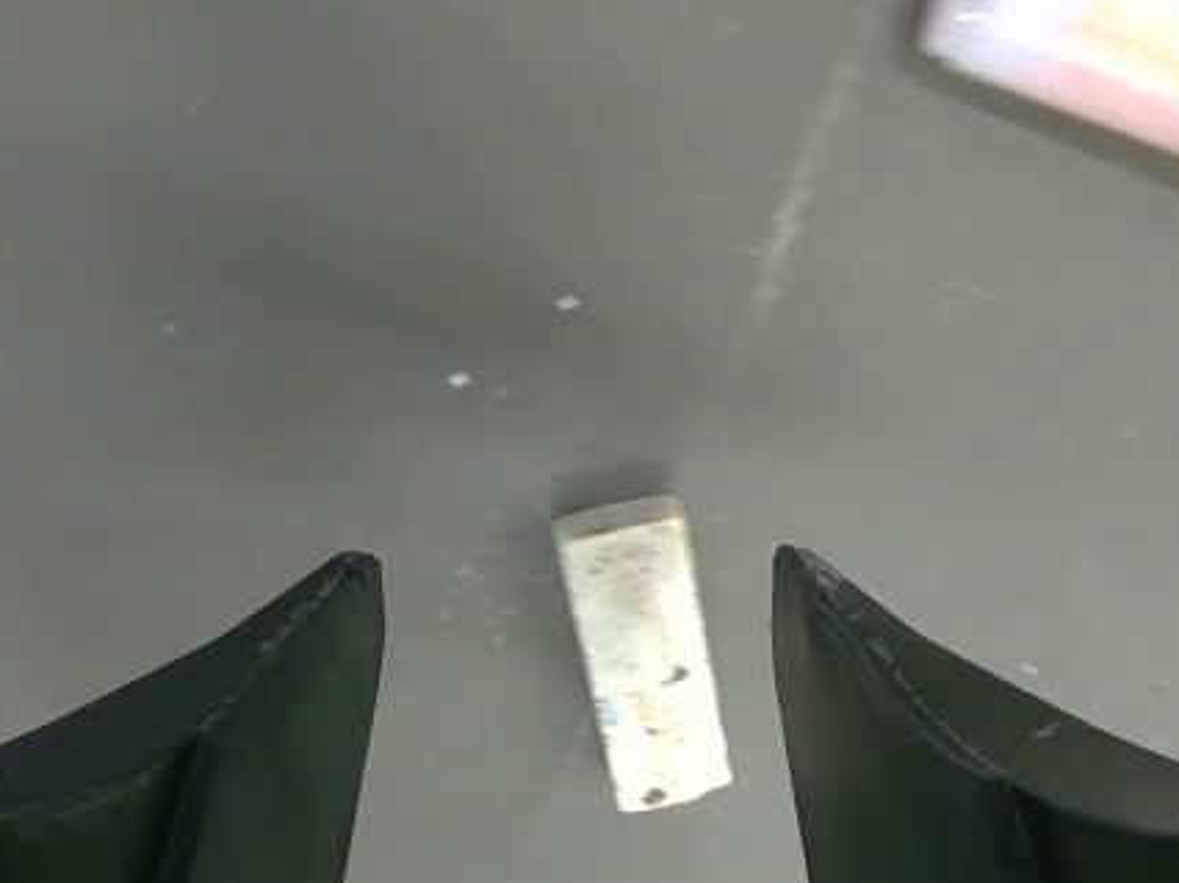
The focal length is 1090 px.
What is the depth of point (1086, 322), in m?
0.176
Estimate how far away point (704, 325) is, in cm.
17.2
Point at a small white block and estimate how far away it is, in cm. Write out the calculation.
Location: (626, 549)
Edge pixels: (586, 666), (705, 642)
Size in the image = sqrt((705 - 586)^2 + (666 - 642)^2) = 121 px
Actual size: about 2.0 cm
Depth = focal length * actual size / size in the image = 1090 * 2.0 / 121 = 18.0 cm
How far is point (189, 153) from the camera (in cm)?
15.8
